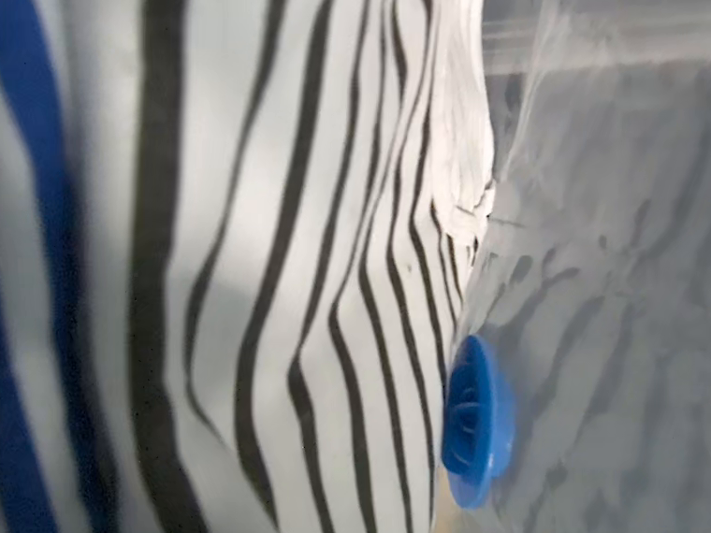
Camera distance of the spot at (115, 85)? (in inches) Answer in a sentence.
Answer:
The z-distance from the camera to the spot at (115, 85) is 2.7 inches.
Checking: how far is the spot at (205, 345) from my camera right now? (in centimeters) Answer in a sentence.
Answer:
From the lens, the spot at (205, 345) is about 9.1 centimeters away.
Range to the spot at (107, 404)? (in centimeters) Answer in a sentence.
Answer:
The depth of the spot at (107, 404) is 8.0 centimeters.
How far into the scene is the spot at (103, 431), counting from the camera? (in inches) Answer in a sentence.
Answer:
From where the picture was taken, the spot at (103, 431) is about 3.2 inches away.
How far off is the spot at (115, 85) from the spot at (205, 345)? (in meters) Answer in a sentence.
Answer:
Measured in 3D, the distance from the spot at (205, 345) to the spot at (115, 85) is 0.038 meters.
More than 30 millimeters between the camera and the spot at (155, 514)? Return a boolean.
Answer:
True
